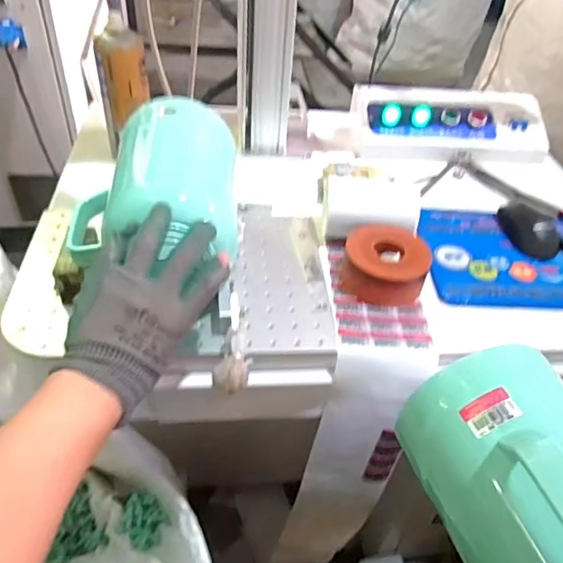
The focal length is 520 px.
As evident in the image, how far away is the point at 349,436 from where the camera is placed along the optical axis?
0.59 m

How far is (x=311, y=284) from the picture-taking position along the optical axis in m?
0.61

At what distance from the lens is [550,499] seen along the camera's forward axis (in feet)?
1.04

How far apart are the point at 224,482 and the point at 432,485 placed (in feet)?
2.92

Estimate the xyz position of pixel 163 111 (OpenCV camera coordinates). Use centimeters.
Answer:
(-12.4, -17.8, 57.7)

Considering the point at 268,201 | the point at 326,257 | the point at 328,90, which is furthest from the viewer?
the point at 328,90

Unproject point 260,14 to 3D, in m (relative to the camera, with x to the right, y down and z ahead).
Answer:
(-0.027, -0.346, 0.720)

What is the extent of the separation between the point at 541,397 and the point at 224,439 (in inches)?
37.53

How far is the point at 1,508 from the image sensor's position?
0.28 meters

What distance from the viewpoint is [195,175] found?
0.53 metres

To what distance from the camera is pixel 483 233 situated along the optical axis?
2.379ft

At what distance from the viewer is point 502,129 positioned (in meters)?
0.90

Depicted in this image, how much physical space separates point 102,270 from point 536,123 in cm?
78.3

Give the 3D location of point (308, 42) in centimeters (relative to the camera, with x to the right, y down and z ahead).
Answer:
(10.9, -93.2, 215.6)

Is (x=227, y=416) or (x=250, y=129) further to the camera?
(x=250, y=129)

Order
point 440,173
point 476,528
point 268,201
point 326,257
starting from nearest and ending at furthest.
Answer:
1. point 476,528
2. point 326,257
3. point 268,201
4. point 440,173

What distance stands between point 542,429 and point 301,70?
2145 millimetres

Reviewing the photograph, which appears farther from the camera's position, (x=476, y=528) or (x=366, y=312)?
(x=366, y=312)

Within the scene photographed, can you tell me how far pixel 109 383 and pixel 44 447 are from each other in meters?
0.07

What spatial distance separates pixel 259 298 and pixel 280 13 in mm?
393

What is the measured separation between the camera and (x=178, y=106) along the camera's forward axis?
1.927 feet

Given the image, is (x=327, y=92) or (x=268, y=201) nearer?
(x=268, y=201)

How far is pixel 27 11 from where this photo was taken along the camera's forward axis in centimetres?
121.4
